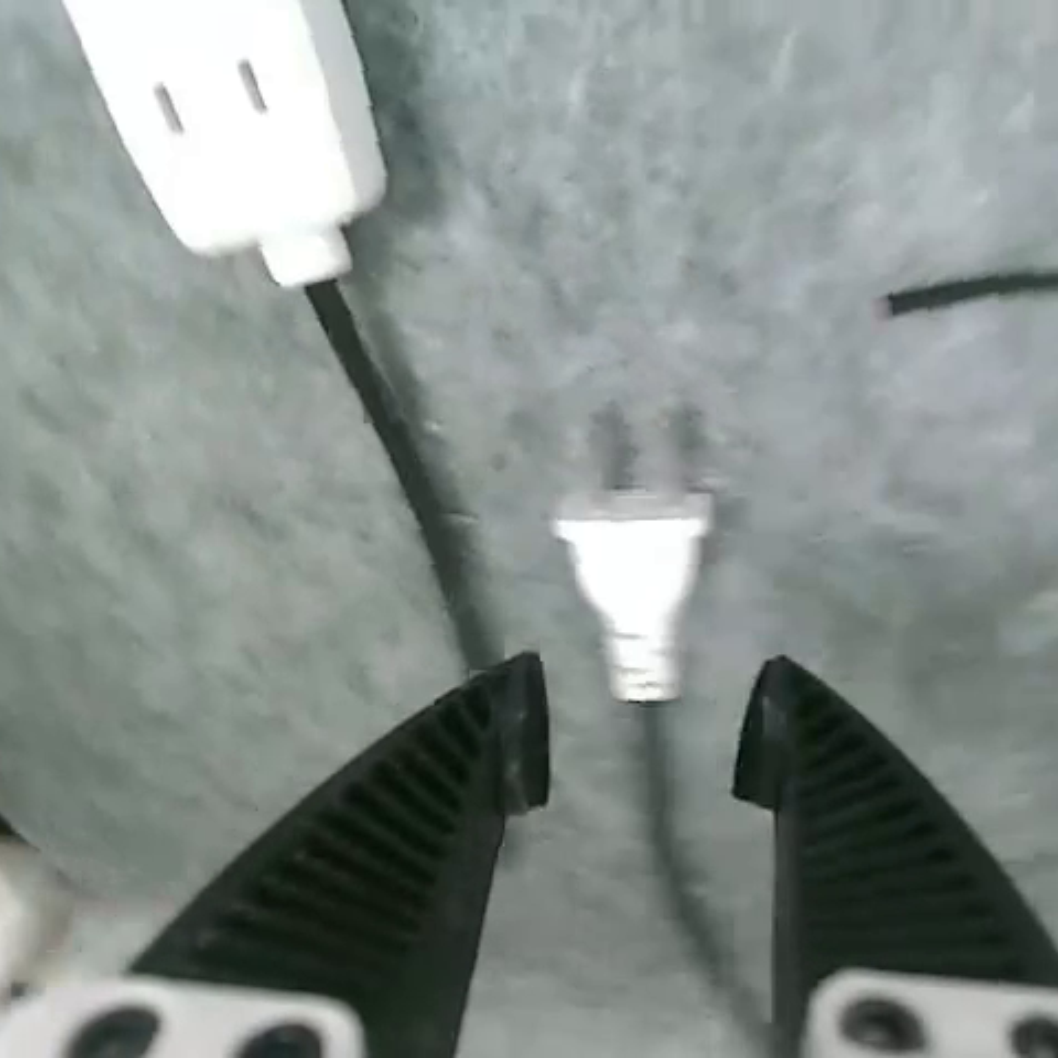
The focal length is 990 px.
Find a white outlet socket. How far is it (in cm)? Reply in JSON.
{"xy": [234, 111], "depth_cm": 13.1}
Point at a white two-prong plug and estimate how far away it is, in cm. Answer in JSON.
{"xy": [635, 567], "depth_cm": 17.0}
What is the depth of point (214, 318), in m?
0.16
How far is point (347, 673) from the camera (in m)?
0.19
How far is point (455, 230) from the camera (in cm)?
15.4
